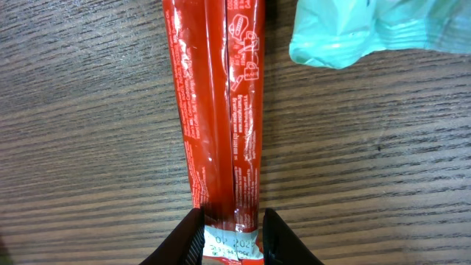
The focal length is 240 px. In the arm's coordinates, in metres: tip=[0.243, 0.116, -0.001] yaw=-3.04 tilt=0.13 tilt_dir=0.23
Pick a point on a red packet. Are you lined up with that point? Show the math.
Red packet: pixel (215, 26)
Going straight down, the gripper lands at: (232, 219)
Offset right in the picture ≈ -0.005 m
Offset up in the picture ≈ 0.070 m
Picture right, in the arm's axes = (cos(yaw), sin(yaw)) = (cos(-3.04), sin(-3.04)) = (-0.995, -0.101)
Picture up, in the arm's axes = (-sin(yaw), cos(yaw)) = (0.101, -0.995)
Move = offset right × picture right + offset up × picture up = -0.005 × (-0.995, -0.101) + 0.070 × (0.101, -0.995) = (0.012, -0.069) m
New position = tip + move = (0.243, 0.116) + (0.012, -0.069) = (0.255, 0.047) m
Length of the move = √(0.012² + (-0.069)²) = 0.070 m
Lined up (within 0.02 m)? 0.070 ≥ 0.02, so no
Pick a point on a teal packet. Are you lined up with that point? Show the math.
Teal packet: pixel (346, 29)
Going straight down, the gripper lands at: (232, 219)
Offset right in the picture ≈ 0.026 m
Offset up in the picture ≈ 0.070 m
Picture right, in the arm's axes = (cos(yaw), sin(yaw)) = (cos(-3.04), sin(-3.04)) = (-0.995, -0.101)
Picture up, in the arm's axes = (-sin(yaw), cos(yaw)) = (0.101, -0.995)
Move = offset right × picture right + offset up × picture up = 0.026 × (-0.995, -0.101) + 0.070 × (0.101, -0.995) = (-0.019, -0.072) m
New position = tip + move = (0.243, 0.116) + (-0.019, -0.072) = (0.224, 0.044) m
Length of the move = √((-0.019)² + (-0.072)²) = 0.074 m
Lined up (within 0.02 m)? 0.074 ≥ 0.02, so no
